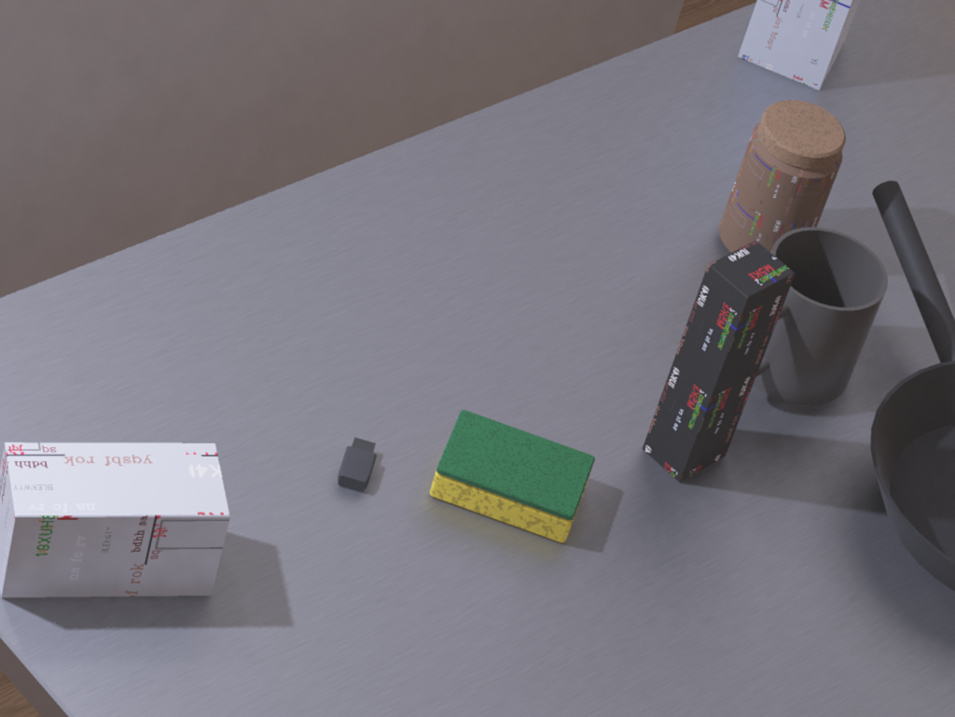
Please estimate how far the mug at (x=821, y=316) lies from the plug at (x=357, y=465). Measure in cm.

36 centimetres

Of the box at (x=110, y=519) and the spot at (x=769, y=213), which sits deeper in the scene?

the spot at (x=769, y=213)

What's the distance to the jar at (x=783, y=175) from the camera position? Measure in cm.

249 centimetres

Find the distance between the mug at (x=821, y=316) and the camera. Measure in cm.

240 centimetres

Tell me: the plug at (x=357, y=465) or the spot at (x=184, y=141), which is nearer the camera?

the plug at (x=357, y=465)

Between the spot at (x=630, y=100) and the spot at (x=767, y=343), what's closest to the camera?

the spot at (x=767, y=343)

